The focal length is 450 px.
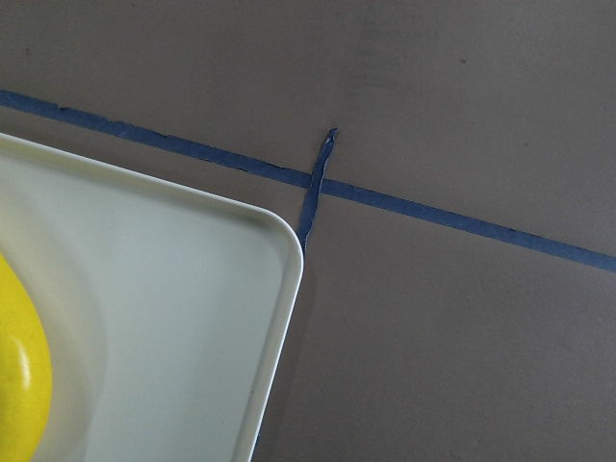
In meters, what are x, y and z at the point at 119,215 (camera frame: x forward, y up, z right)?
(0.276, 0.011, -0.116)

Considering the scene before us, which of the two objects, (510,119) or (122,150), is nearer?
(122,150)

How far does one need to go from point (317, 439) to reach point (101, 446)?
12.9cm

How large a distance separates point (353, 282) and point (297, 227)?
0.051 meters

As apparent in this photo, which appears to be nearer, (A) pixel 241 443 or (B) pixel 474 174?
(A) pixel 241 443

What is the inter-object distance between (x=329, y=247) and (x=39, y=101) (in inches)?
8.04

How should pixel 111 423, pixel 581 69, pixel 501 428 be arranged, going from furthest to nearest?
pixel 581 69, pixel 501 428, pixel 111 423

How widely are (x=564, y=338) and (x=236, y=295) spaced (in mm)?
222

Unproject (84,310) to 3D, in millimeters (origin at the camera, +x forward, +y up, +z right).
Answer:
(270, -46, -135)

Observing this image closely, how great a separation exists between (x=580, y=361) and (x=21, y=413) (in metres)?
0.345

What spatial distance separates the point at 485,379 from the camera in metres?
0.294

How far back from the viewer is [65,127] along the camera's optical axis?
28.0cm

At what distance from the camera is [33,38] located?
0.283 m

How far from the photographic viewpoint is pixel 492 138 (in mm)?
309

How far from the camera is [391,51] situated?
30.7 centimetres

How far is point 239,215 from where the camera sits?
0.921ft

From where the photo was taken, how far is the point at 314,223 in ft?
0.954

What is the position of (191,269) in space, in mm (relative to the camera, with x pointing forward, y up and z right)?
(277, -22, -73)

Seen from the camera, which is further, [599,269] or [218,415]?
[599,269]

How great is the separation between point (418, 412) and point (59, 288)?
0.775 ft

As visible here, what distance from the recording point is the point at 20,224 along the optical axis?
0.886 feet

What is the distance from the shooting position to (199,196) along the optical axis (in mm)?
276

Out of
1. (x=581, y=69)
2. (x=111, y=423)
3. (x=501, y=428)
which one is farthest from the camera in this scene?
(x=581, y=69)
